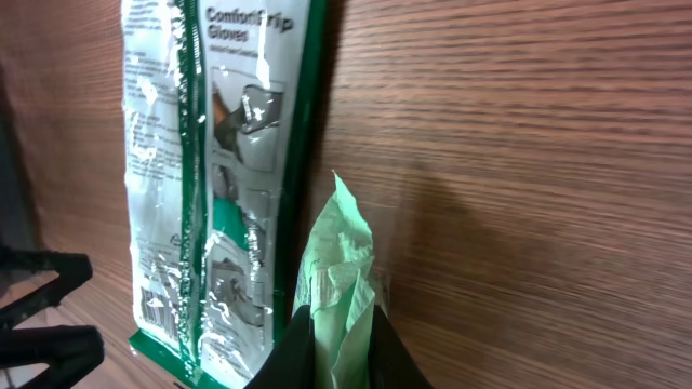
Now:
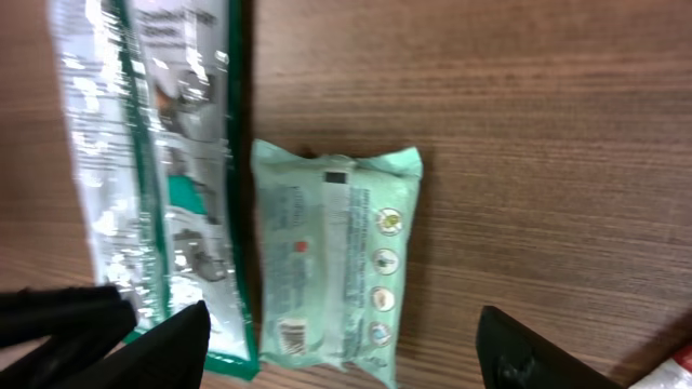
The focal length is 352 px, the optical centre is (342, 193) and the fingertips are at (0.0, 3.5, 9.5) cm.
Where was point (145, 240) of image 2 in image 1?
[184, 260]
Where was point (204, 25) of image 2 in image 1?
[277, 30]
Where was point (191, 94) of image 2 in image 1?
[253, 112]
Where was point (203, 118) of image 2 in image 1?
[262, 141]
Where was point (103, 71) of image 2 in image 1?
[164, 72]
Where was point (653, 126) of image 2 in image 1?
out of view
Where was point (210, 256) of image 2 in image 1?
[249, 298]
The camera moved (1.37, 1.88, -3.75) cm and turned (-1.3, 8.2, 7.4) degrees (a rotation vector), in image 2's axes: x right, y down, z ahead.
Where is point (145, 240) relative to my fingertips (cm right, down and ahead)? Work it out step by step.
Match in image 1: (184, 260)
Lens distortion: small
Corrected for the turn = (184, 260) rotated by (1.3, -8.2, -7.4) degrees = (131, 281)
Parallax in y = 281 − 240 = 41 px
Pixels from centre = 281 − 193 = 88 px
Depth = (focal length × move down − pixels from centre × move ahead) ÷ parallax = (352 × 1.88 − 88 × (-3.75)) ÷ 41 = (661.76 − (-330)) ÷ 41 = 991.76 ÷ 41 = 24.2 cm
Right of the camera ≈ -13.7 cm
Down from the camera ≈ 3.2 cm
From the fingertips = (right, down, depth) − fingertips = (-13.7, 3.2, 24.2) − (0.0, 3.5, 9.5) = (-13.7, -0.3, 14.7) cm
Would closing now pinch that exact spot? no
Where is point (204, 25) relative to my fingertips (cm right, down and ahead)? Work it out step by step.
Match in image 1: (277, 30)
Lens distortion: small
Corrected for the turn = (277, 30) rotated by (1.3, -8.2, -7.4) degrees = (200, 27)
Parallax in x = 200 − 204 = -4 px, too small to triangulate
Depth ≈ 16.9 cm
Right of the camera ≈ -6.7 cm
Down from the camera ≈ -8.2 cm
From the fingertips = (right, down, depth) − fingertips = (-6.7, -8.2, 16.9) − (0.0, 3.5, 9.5) = (-6.7, -11.7, 7.4) cm
Would closing now pinch that exact spot? no
